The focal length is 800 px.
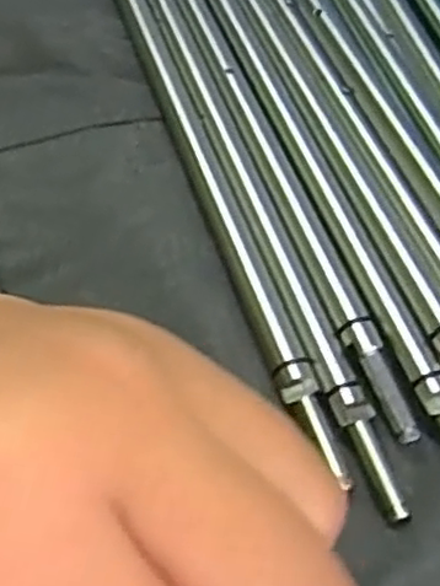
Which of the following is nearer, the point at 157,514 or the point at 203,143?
the point at 157,514

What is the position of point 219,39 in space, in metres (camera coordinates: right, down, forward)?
(0.000, -0.070, 0.216)

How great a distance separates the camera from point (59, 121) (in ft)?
0.676

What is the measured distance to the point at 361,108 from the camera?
20.0cm

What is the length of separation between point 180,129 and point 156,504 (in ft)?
0.392

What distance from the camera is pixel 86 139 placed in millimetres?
205

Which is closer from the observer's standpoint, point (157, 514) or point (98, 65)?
point (157, 514)

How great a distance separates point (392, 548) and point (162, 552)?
0.201ft

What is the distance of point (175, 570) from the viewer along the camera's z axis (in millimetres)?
103

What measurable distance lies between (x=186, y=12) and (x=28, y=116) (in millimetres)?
54

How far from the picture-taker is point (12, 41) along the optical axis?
0.222 m

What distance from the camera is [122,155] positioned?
20.4 centimetres

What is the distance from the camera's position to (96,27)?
22.7 centimetres

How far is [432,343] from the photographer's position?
0.542 feet

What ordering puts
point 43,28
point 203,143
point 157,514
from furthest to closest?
point 43,28, point 203,143, point 157,514

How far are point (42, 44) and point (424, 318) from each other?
0.130 m

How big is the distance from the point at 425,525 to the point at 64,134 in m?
0.127

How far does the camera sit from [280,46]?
0.211 metres

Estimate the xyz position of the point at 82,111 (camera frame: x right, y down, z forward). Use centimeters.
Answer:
(-3.6, -4.8, 20.8)

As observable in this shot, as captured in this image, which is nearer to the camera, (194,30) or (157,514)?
(157,514)

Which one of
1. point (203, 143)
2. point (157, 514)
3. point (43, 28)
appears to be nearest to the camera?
point (157, 514)

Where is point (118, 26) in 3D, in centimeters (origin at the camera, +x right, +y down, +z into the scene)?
(-2.9, -7.7, 22.7)
